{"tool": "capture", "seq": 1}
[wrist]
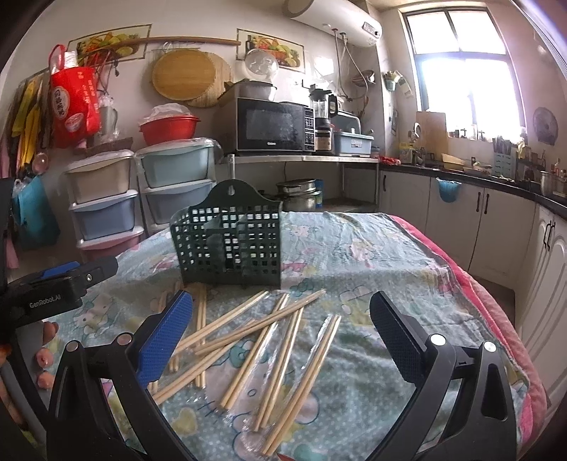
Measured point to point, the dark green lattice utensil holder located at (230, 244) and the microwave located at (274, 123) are 85.3 centimeters apart.
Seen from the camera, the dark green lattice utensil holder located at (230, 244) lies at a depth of 32.5 centimeters.
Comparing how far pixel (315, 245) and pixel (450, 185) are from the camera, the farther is pixel (450, 185).
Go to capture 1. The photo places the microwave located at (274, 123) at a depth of 97.4 centimeters.
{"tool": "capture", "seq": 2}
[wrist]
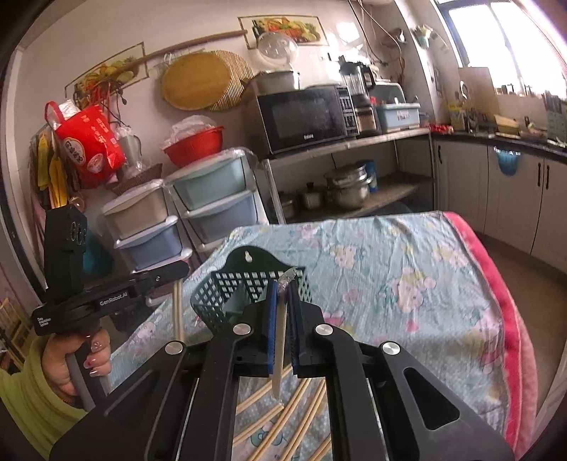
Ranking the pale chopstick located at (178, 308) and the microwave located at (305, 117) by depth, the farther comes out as the microwave.
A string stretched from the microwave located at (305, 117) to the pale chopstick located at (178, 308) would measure 89.1 centimeters.
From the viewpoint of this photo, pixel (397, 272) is 39.4 centimeters away.
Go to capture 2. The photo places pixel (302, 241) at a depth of 62.4 centimeters.
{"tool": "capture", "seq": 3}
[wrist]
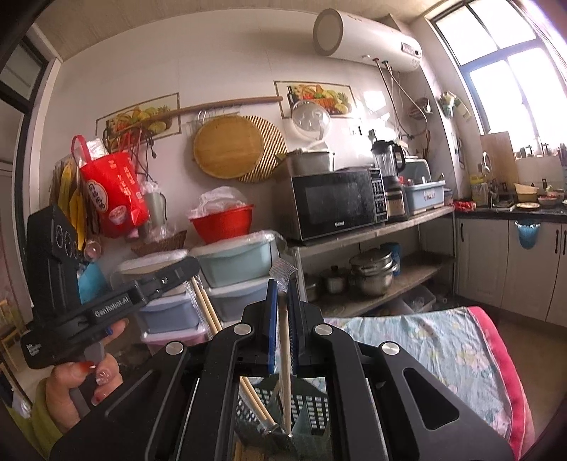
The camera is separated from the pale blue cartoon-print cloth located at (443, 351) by 35.1 centimeters.
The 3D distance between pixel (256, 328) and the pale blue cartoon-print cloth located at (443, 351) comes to 53.6 centimeters.
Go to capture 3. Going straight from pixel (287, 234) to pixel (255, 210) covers 26.3 centimeters.
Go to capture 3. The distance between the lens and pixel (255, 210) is 115.8 centimeters.
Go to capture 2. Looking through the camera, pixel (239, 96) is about 99.5 centimeters away.
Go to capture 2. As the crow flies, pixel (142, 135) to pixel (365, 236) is 115.9 centimeters.
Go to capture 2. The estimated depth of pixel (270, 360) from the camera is 6.4 centimeters.
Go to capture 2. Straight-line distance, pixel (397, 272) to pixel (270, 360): 41.0 centimeters.
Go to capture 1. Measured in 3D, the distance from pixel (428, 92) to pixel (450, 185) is 125.1 centimeters.
